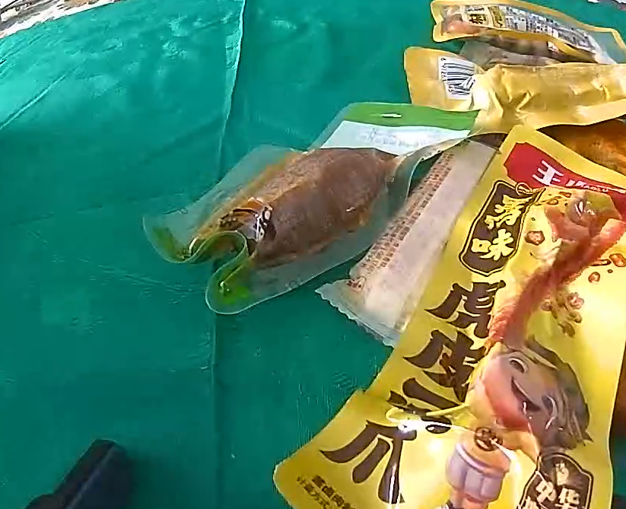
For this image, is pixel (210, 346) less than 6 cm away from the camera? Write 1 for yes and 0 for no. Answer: 0
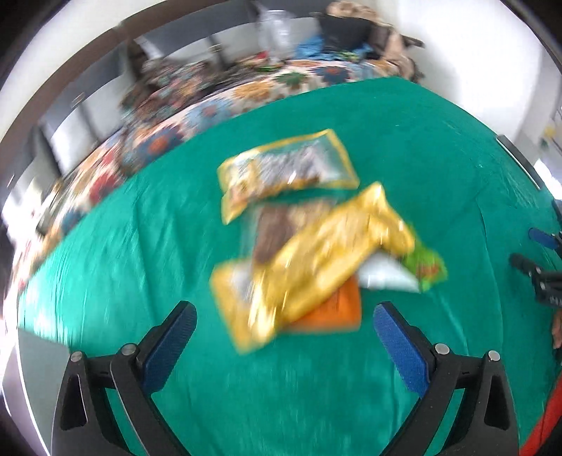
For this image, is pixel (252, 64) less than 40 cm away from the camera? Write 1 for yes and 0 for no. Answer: 0
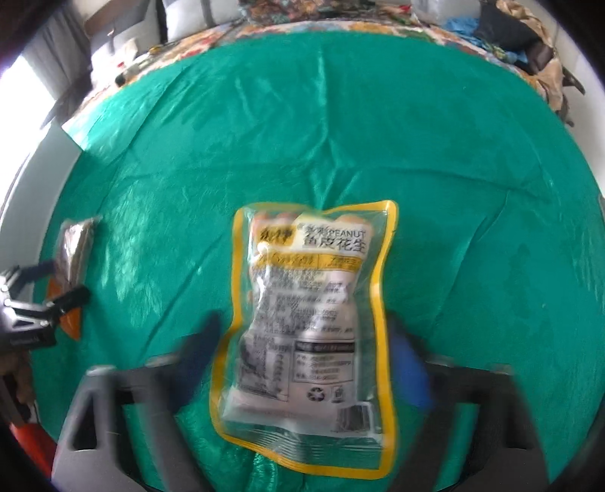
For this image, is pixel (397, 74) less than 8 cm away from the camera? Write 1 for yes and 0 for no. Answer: 0
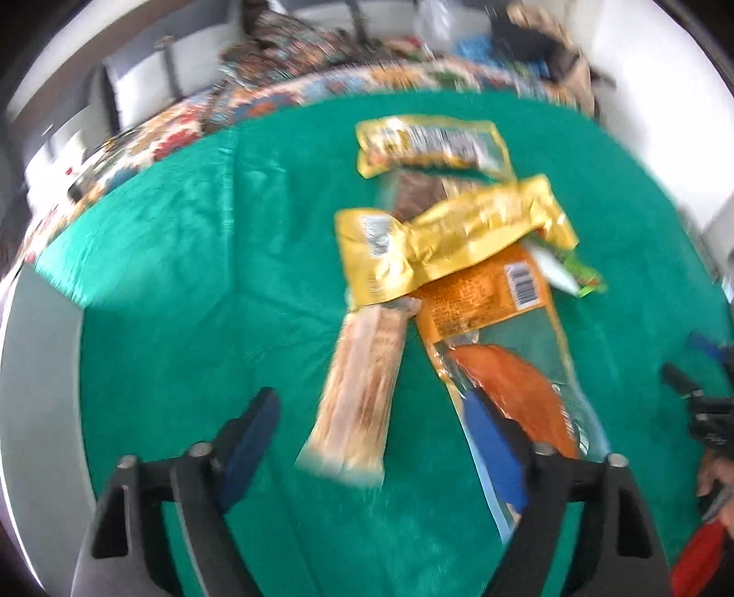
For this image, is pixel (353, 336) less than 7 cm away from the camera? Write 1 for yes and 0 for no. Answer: 0
